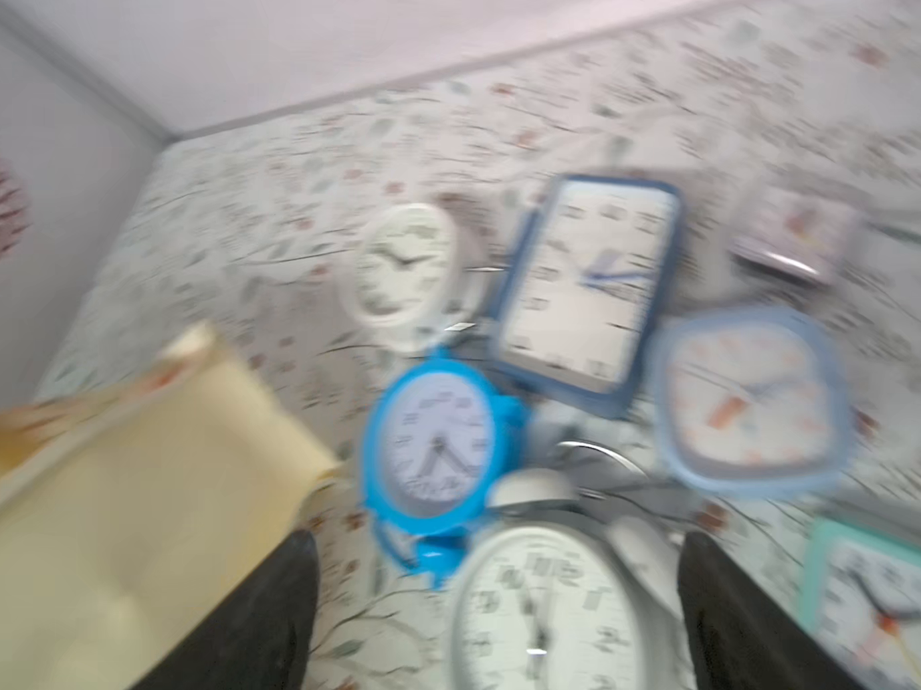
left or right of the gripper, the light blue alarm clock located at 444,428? left
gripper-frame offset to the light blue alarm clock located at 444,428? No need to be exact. left: 2 in, down: 5 in, forward: 7 in
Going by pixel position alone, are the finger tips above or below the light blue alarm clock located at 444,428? below
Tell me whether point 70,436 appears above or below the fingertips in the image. above
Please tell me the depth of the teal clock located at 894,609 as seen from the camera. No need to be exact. 8 in
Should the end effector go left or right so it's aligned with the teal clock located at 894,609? right
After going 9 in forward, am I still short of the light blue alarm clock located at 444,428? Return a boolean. false
